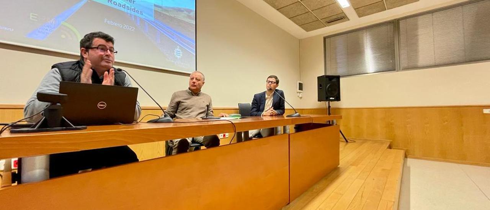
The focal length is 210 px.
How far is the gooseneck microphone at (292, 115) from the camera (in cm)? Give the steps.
Edge pixels: (274, 91), (298, 116)
Actual size across the view ≈ 28.0 cm
Size in pixels = √((298 − 274)² + (116 − 91)²) = 35 px
Depth = focal length × actual size ÷ size in pixels = 210 × 28.0 ÷ 35 = 168.0 cm
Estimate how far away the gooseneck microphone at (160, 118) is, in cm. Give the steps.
Edge pixels: (117, 68), (168, 122)
Actual size across the view ≈ 36.7 cm
Size in pixels = √((168 − 117)² + (122 − 68)²) = 74 px
Depth = focal length × actual size ÷ size in pixels = 210 × 36.7 ÷ 74 = 104.1 cm
